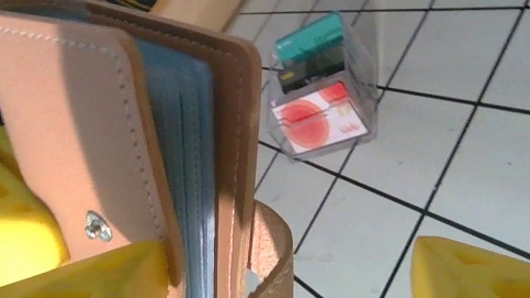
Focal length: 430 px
Right now, the teal credit card is 14.6 in from the gripper tips.
